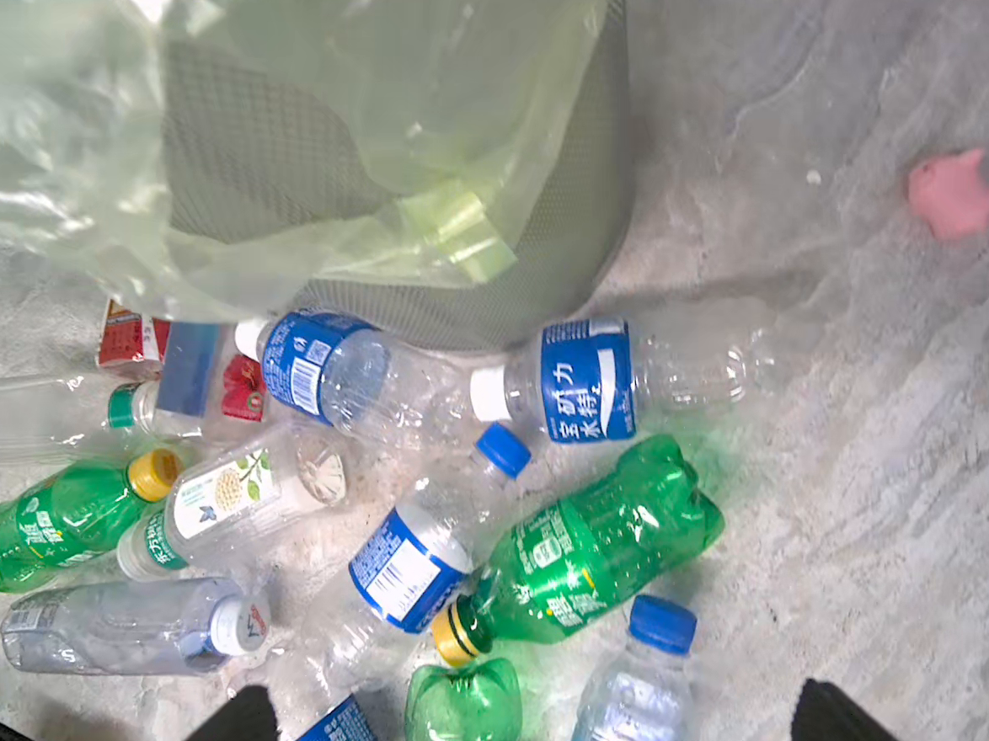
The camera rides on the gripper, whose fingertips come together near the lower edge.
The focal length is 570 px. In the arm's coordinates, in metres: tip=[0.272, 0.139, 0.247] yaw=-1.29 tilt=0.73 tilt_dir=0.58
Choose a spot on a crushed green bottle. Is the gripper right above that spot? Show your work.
Crushed green bottle: pixel (74, 514)
Where the gripper would land: (631, 593)
Error right in the image ≈ -0.360 m
Error up in the image ≈ 0.040 m
Image right, in the arm's axes = (cos(yaw), sin(yaw)) = (cos(-1.29), sin(-1.29)) = (0.277, -0.961)
Image up, in the arm's axes = (-sin(yaw), cos(yaw)) = (0.961, 0.277)
Move = error right × image right + error up × image up = -0.360 × (0.277, -0.961) + 0.040 × (0.961, 0.277) = (-0.061, 0.357) m
Goal = tip + move = (0.272, 0.139) + (-0.061, 0.357) = (0.211, 0.496) m
Distance to move = √((-0.061)² + 0.357²) = 0.362 m
Lined up (within 0.02 m)? 0.362 ≥ 0.02, so no
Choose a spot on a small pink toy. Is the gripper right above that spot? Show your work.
Small pink toy: pixel (950, 194)
Where the gripper would land: (631, 593)
Error right in the image ≈ 0.170 m
Error up in the image ≈ 0.186 m
Image right, in the arm's axes = (cos(yaw), sin(yaw)) = (cos(-1.29), sin(-1.29)) = (0.277, -0.961)
Image up, in the arm's axes = (-sin(yaw), cos(yaw)) = (0.961, 0.277)
Move = error right × image right + error up × image up = 0.170 × (0.277, -0.961) + 0.186 × (0.961, 0.277) = (0.226, -0.112) m
Goal = tip + move = (0.272, 0.139) + (0.226, -0.112) = (0.498, 0.027) m
Distance to move = √(0.226² + (-0.112)²) = 0.252 m
Lined up (within 0.02 m)? 0.252 ≥ 0.02, so no
